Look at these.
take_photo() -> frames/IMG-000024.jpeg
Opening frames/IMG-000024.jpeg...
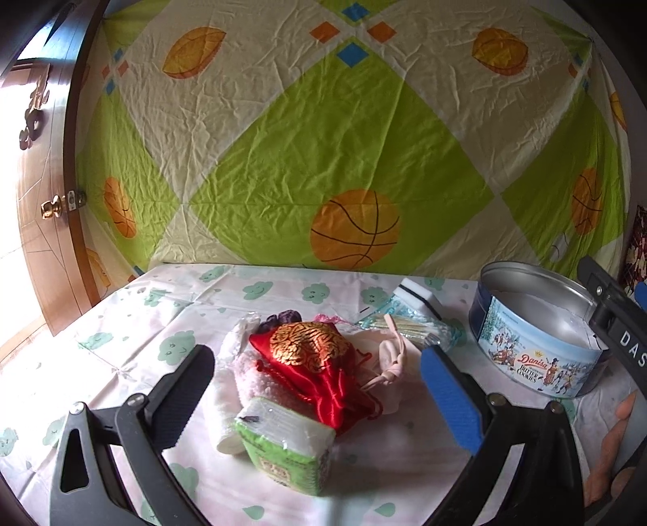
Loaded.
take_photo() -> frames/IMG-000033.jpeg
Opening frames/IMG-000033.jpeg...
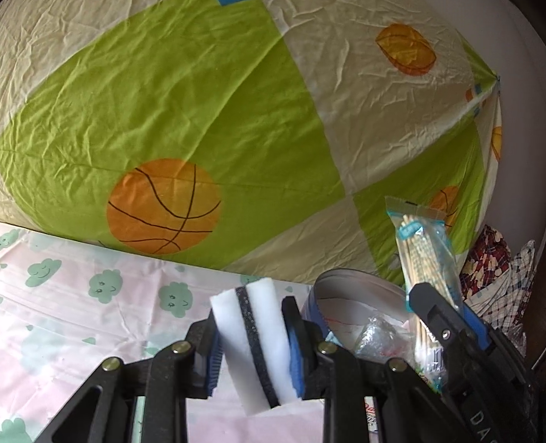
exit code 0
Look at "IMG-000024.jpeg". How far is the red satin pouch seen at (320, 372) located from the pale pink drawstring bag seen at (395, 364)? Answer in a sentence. Measured in 3D, the distance from the red satin pouch seen at (320, 372) to the pale pink drawstring bag seen at (395, 364) is 0.056 m.
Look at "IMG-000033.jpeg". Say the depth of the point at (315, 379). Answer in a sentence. In camera coordinates, the point at (315, 379) has a depth of 0.067 m.
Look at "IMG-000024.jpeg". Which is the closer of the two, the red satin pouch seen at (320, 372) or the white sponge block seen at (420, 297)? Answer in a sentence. From the camera's viewpoint, the closer of the red satin pouch seen at (320, 372) and the white sponge block seen at (420, 297) is the red satin pouch.
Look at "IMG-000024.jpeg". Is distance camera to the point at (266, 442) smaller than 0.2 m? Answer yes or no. yes
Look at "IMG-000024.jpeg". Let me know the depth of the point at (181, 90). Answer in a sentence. The z-distance from the camera to the point at (181, 90) is 0.309 m.
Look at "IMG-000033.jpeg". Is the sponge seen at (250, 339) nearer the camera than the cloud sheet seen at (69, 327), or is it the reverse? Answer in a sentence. Of the sponge seen at (250, 339) and the cloud sheet seen at (69, 327), the shallower in depth is the sponge.
